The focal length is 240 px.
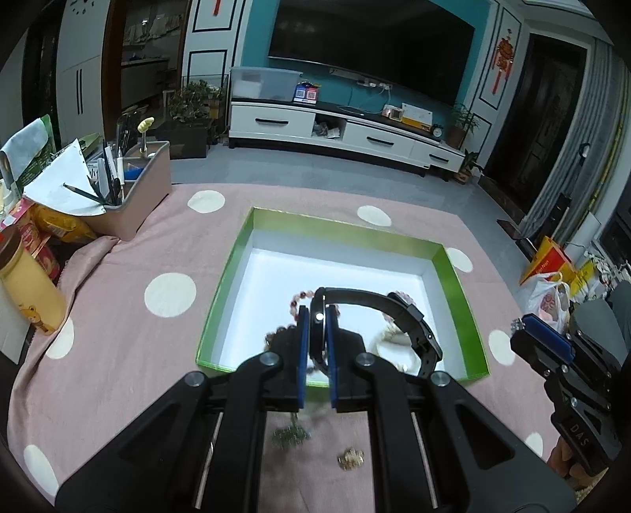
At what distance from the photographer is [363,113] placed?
1.684 meters

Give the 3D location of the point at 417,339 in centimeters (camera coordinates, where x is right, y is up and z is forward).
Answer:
(5.4, -4.8, 11.5)

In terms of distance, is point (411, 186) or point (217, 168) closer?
point (217, 168)

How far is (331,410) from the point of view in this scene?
0.676 feet

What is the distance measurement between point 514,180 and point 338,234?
3137 mm

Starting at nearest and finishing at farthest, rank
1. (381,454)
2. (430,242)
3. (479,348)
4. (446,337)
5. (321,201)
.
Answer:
1. (381,454)
2. (479,348)
3. (446,337)
4. (430,242)
5. (321,201)

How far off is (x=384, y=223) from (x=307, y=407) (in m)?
0.365

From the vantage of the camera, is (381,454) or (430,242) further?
(430,242)

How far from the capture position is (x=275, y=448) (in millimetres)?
168

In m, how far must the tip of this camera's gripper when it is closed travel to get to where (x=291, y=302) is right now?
0.166

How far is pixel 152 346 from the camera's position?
0.684ft

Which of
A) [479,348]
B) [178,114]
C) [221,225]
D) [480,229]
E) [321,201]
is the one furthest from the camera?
[480,229]

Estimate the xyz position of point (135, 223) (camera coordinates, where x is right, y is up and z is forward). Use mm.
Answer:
(-292, 43, 312)

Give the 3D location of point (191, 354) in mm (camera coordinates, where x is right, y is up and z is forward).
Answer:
(-134, -112, 218)

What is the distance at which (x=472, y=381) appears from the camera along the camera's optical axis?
17.8 cm

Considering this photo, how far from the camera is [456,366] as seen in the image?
0.231 metres

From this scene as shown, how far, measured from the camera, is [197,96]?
1356 millimetres

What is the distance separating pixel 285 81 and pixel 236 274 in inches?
63.74

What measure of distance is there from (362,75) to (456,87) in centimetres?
92.8

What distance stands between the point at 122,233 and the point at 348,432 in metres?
0.408

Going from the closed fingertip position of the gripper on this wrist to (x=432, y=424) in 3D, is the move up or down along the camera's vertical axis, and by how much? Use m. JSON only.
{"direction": "down", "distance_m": 0.017}

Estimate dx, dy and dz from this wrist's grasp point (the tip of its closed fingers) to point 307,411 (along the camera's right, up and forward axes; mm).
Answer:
(-8, -125, 72)

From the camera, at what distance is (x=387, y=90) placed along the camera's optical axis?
1671 millimetres

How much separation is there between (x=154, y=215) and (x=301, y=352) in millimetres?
402

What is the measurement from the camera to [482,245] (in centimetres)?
140.1

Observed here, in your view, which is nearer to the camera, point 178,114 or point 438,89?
point 178,114

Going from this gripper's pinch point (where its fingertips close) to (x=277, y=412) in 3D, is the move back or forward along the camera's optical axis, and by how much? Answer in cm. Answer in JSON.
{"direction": "forward", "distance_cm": 6.5}
